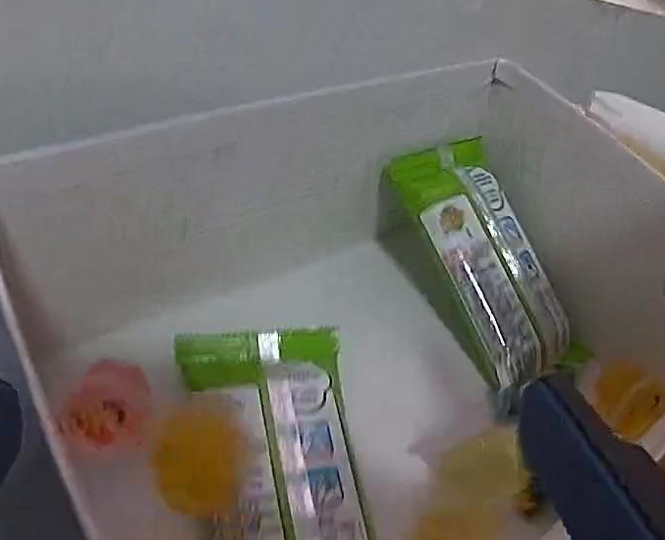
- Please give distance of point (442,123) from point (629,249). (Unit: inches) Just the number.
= 4.9
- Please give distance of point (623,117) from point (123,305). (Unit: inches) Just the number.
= 12.0
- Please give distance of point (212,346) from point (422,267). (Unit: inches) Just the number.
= 5.4
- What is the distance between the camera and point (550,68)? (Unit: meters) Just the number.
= 0.499
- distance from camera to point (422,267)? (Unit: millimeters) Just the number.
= 353
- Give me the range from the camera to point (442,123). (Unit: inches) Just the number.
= 12.9
